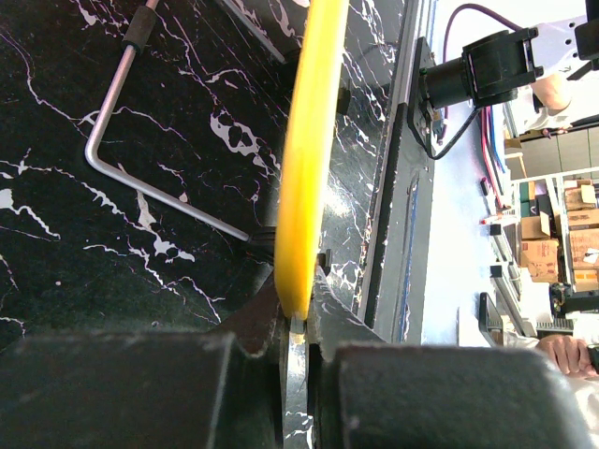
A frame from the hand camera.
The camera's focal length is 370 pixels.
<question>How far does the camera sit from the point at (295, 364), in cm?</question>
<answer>about 26.4 centimetres</answer>
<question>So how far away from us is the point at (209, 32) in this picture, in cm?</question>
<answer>about 23.6 centimetres</answer>
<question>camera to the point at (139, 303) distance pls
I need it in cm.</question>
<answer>about 18.0 centimetres</answer>
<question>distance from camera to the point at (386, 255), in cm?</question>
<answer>about 40.0 centimetres</answer>
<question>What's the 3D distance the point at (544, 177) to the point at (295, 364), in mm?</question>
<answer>about 4102 millimetres</answer>
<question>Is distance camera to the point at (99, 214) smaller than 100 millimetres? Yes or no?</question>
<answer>no</answer>
